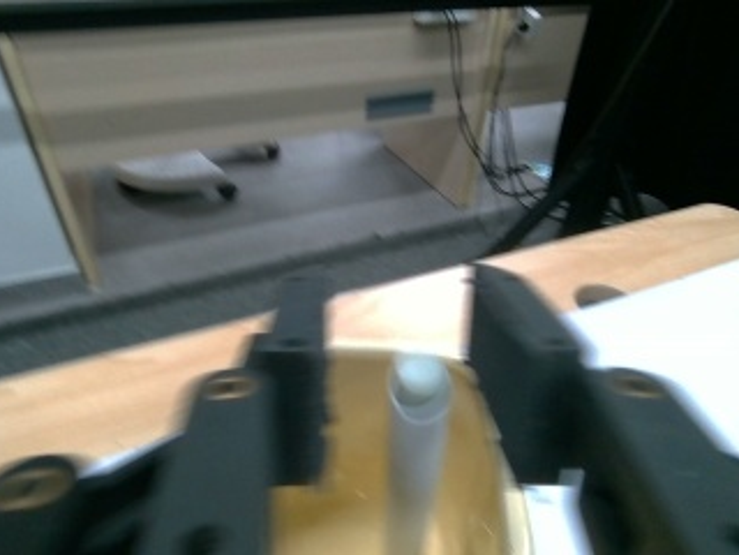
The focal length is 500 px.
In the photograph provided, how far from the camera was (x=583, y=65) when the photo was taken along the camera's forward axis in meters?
1.271

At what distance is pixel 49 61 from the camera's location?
986mm

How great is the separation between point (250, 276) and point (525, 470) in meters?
1.343

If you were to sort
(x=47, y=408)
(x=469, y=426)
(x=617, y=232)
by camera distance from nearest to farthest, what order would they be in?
(x=469, y=426)
(x=47, y=408)
(x=617, y=232)

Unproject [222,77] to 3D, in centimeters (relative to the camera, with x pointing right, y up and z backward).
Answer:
(-34.6, 47.0, -116.3)

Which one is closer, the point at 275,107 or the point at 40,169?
the point at 40,169

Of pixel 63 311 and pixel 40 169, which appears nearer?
pixel 40 169

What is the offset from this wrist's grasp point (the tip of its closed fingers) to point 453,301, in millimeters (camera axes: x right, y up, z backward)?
(60, -11, -278)

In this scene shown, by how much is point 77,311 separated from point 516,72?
1.388 m

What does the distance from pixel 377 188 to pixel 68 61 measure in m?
1.054

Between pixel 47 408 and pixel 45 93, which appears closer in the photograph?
pixel 47 408

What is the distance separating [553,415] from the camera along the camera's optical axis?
0.077 meters

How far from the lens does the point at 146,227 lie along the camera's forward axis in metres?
1.530

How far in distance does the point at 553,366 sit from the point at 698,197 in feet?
5.294

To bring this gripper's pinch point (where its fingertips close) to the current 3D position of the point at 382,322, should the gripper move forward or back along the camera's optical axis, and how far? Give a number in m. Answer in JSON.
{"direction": "forward", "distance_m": 0.255}

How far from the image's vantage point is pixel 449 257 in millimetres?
1514

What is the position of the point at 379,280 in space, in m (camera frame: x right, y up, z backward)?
(0.028, -0.010, -1.405)

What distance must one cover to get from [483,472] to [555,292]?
0.281 meters

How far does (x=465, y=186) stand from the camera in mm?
1708

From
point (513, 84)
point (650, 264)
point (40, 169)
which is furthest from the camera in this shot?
point (513, 84)

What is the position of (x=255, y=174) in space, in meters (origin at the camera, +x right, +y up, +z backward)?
(-0.427, 0.382, -1.851)

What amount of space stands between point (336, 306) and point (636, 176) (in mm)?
1329

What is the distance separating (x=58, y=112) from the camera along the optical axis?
41.13 inches

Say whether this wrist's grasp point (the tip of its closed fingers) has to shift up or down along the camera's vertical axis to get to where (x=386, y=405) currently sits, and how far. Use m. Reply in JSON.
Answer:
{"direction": "down", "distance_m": 0.040}

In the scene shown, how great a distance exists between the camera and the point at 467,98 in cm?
149.6

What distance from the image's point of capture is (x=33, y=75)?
38.82 inches

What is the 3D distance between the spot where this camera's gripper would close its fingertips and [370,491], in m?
0.142
